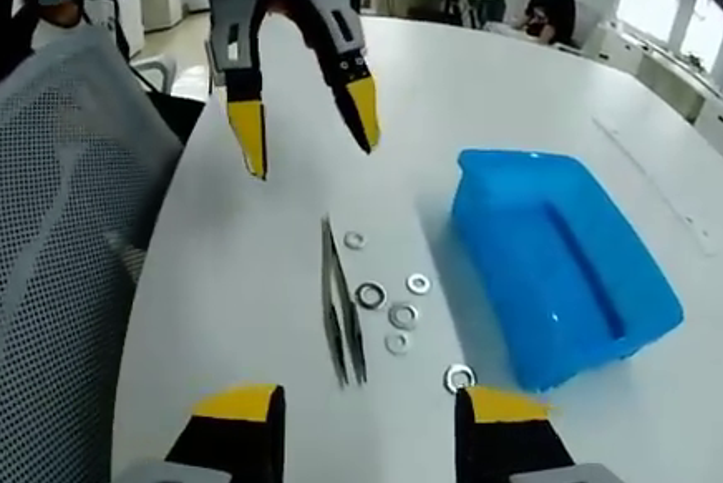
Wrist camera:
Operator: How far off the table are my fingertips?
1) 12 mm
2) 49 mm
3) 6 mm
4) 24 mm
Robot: 2
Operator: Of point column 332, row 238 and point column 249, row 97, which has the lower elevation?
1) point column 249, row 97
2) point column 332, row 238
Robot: 2
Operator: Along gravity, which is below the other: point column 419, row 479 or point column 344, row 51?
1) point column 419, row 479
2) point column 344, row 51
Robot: 1
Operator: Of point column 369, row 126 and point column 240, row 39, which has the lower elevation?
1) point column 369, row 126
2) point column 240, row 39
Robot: 1
